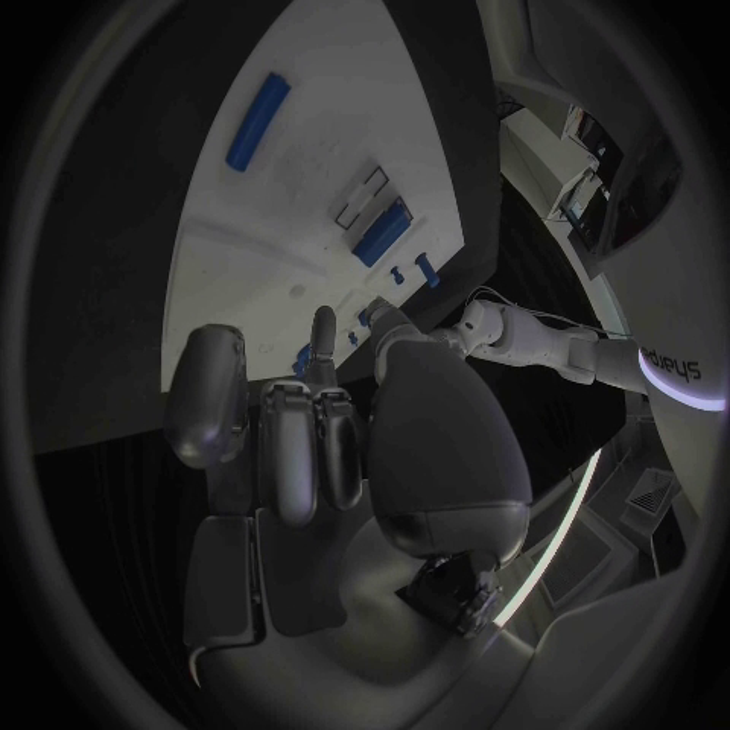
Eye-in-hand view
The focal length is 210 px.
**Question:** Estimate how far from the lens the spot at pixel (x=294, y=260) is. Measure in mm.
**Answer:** 185 millimetres

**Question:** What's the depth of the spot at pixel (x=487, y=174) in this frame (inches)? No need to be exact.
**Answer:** 8 inches

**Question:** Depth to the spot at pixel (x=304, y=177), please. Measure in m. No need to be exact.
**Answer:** 0.13 metres

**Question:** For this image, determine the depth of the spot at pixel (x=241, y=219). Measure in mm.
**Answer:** 127 millimetres

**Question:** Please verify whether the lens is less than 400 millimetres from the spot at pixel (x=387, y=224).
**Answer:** yes

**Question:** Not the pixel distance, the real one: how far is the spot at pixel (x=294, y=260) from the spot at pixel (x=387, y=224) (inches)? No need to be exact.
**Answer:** 4 inches

